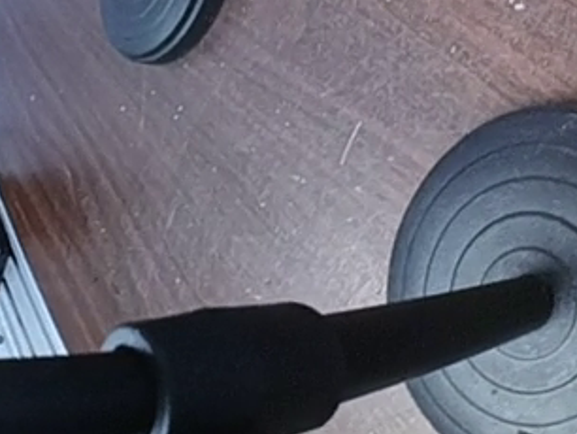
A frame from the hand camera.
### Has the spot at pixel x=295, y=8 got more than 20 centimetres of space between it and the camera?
yes

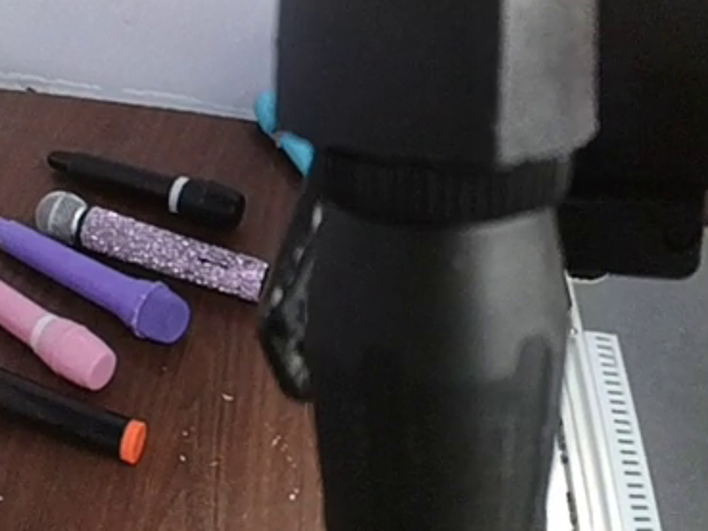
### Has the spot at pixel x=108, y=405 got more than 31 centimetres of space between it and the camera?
yes

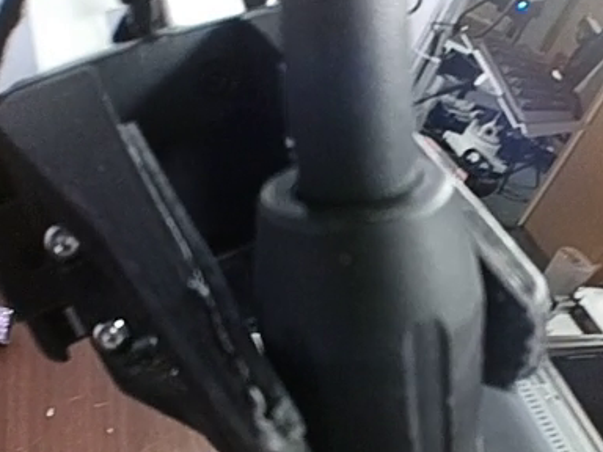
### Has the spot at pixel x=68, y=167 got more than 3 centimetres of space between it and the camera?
yes

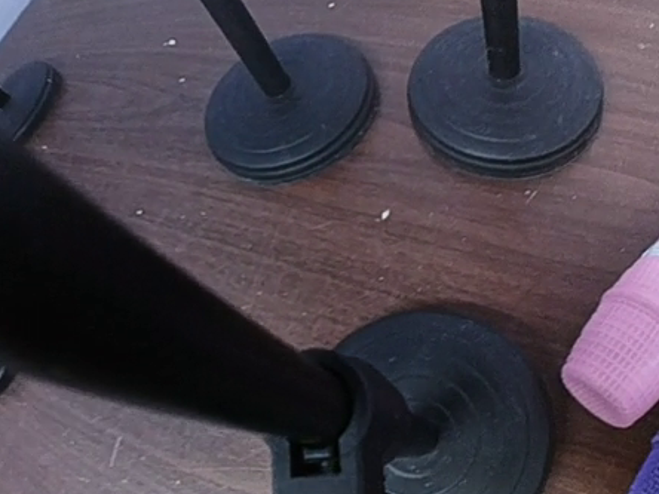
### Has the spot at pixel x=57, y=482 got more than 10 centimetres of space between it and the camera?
yes

